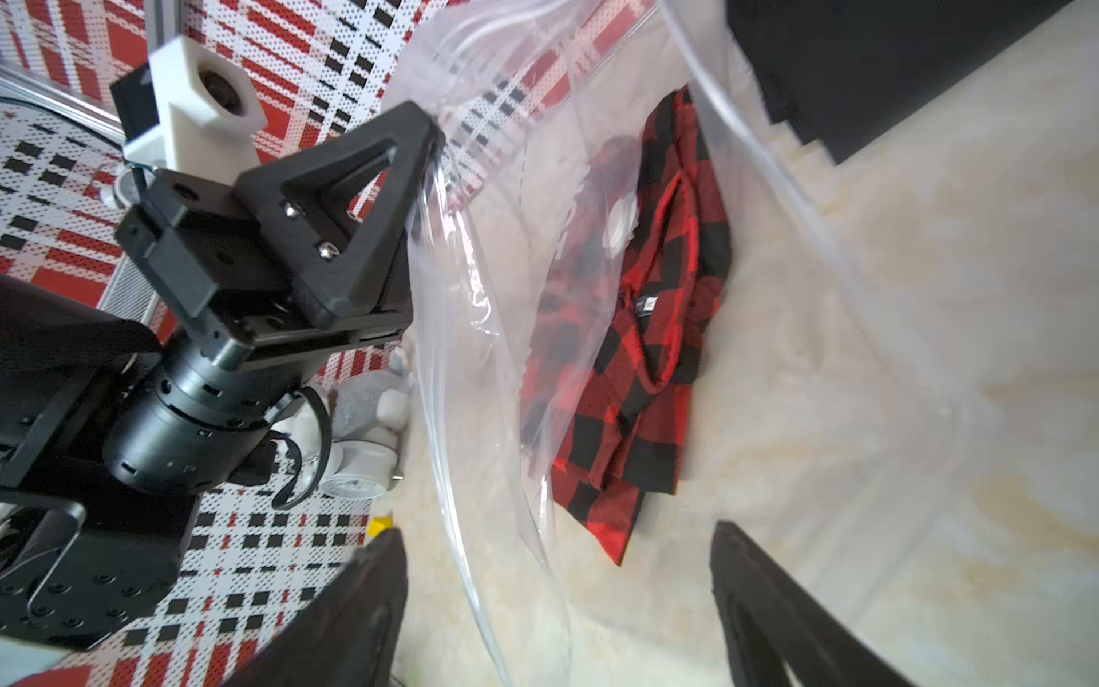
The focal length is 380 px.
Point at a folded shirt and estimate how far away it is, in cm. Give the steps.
Location: (648, 332)
Opposite edges: (597, 539), (703, 143)
Size in pixels = √((703 - 597)² + (539 - 143)²) = 410 px
Actual size ≈ 29.9 cm
Distance from the camera = focal length · actual size / size in pixels = 380 · 29.9 / 410 = 27.7 cm
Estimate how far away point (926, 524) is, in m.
0.180
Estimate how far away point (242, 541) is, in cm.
63.8
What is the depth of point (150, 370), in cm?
17.2
